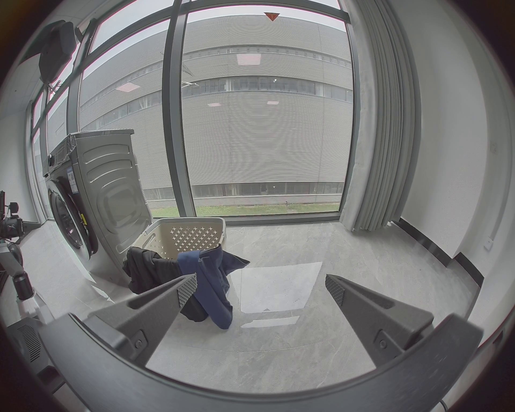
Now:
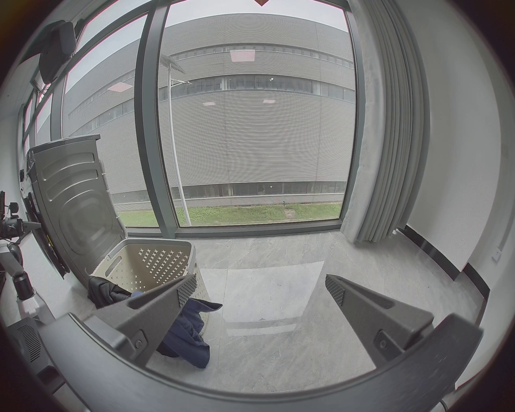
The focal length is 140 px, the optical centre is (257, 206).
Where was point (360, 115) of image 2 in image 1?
[356, 120]
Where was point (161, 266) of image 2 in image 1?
[189, 243]
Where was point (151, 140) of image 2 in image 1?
[177, 138]
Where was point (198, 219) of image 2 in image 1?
[214, 210]
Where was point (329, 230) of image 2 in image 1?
[329, 221]
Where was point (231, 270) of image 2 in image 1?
[246, 251]
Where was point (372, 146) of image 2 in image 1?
[365, 147]
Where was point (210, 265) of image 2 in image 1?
[227, 247]
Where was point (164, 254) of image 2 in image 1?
[195, 230]
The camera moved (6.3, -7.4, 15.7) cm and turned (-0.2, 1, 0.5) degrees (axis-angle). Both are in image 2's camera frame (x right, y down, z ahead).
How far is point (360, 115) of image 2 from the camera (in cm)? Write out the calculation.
In image 1: (356, 120)
Lens distortion: too large to triangulate
Estimated depth ≈ 75.7 cm
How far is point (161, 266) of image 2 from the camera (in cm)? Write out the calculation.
In image 1: (189, 243)
Lens distortion: too large to triangulate
Estimated depth ≈ 51.9 cm
